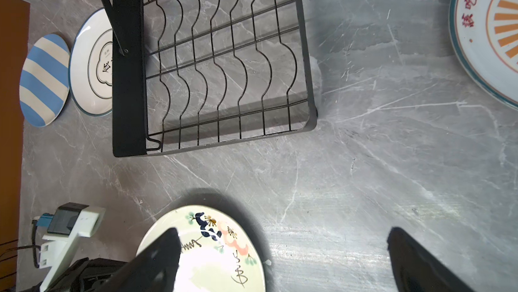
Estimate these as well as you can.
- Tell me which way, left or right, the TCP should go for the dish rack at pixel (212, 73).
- Easy: left.
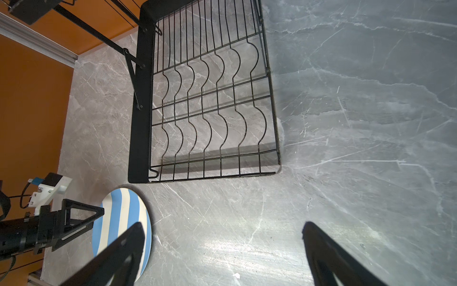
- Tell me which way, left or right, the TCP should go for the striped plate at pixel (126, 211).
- Easy: left.
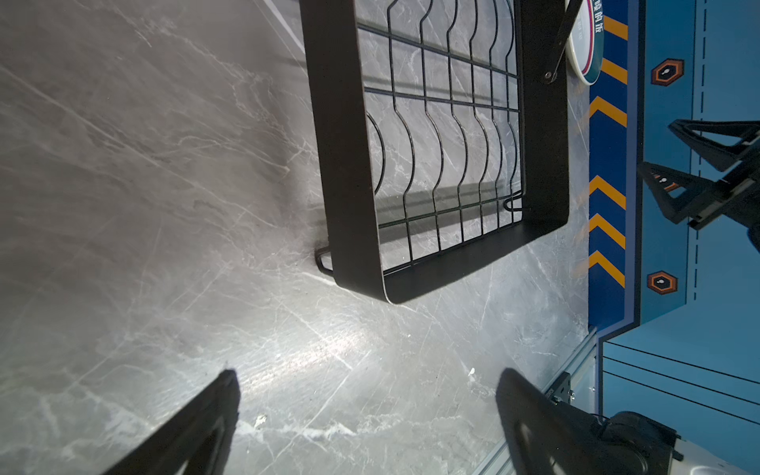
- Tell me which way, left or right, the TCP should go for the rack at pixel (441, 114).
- Easy: right.
